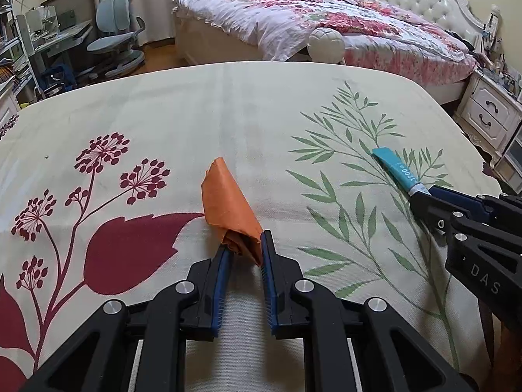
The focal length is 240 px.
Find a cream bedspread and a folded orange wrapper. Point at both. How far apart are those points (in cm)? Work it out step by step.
Cream bedspread: pixel (243, 106), depth ≈ 22.8 cm
Folded orange wrapper: pixel (229, 200), depth ≈ 10.8 cm
Difference in the image plane ≈ 8.3 cm
Depth difference = 22.8 - 10.8 = 12.0 cm
Straight-line distance = √(difference in the image plane² + depth difference²) = √(8.3² + 12.0²) = 14.6 cm
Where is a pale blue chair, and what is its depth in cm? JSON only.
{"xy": [114, 25], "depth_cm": 167.2}
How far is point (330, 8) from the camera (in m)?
0.730
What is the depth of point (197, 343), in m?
0.097
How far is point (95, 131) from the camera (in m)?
0.214
